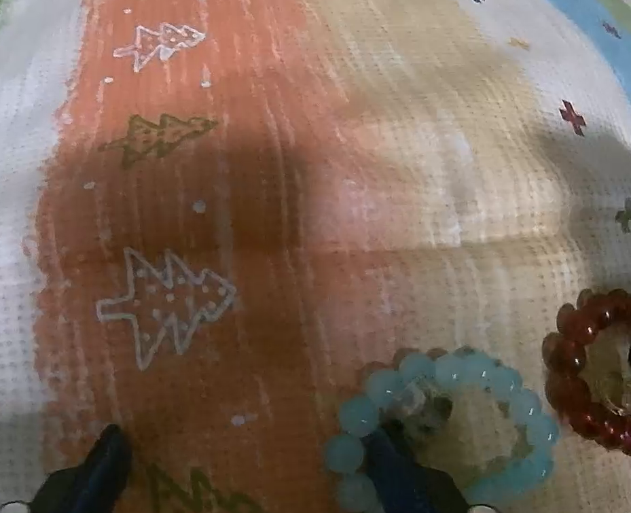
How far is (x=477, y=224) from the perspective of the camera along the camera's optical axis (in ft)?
0.458

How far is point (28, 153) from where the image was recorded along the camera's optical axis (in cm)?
13.1

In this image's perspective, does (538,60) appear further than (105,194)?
Yes

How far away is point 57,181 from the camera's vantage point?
12.6cm

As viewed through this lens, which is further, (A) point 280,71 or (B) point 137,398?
(A) point 280,71

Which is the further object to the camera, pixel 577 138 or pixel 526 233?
pixel 577 138

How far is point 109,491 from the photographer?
0.248 feet

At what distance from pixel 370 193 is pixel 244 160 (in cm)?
4.3

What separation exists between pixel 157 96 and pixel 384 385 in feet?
0.440

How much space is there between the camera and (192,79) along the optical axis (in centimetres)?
15.6

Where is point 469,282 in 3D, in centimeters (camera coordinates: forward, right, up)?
(13.1, 5.1, -0.7)

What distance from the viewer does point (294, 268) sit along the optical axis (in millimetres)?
126

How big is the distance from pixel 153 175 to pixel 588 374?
166 mm

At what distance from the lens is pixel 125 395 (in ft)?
0.333

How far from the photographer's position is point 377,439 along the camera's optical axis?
0.100 m

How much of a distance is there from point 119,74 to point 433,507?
188 millimetres

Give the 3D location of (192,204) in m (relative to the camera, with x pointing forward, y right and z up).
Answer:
(0.127, -0.038, 0.017)

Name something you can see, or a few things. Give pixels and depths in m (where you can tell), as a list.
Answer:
- dark red bead bracelet (581, 350)
- light blue bead bracelet (479, 380)
- patterned cloth (242, 187): 0.132 m
